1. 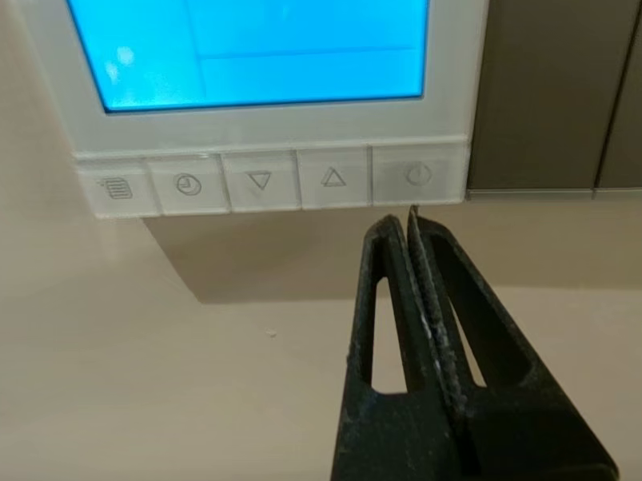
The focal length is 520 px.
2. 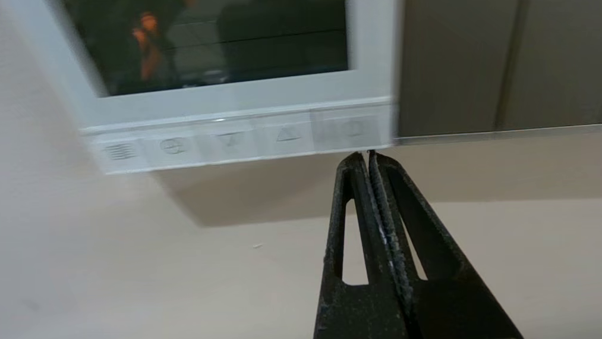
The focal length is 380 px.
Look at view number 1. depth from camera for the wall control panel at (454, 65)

Its depth is about 9.7 cm.

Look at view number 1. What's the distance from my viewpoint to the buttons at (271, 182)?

I'd estimate 11.2 cm.

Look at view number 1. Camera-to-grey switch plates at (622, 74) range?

About 9.8 cm.

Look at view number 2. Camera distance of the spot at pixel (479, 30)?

The depth is 8.8 cm.

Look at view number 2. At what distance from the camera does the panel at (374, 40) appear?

It's about 8.9 cm away.

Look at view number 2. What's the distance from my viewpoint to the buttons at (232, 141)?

10.7 cm from the camera.

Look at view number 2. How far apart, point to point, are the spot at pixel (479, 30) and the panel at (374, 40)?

It's about 2.5 cm.

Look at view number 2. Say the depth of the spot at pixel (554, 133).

10.4 cm, roughly.

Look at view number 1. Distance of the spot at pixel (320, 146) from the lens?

It's about 10.7 cm away.

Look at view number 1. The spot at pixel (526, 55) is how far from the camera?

Its depth is about 9.7 cm.

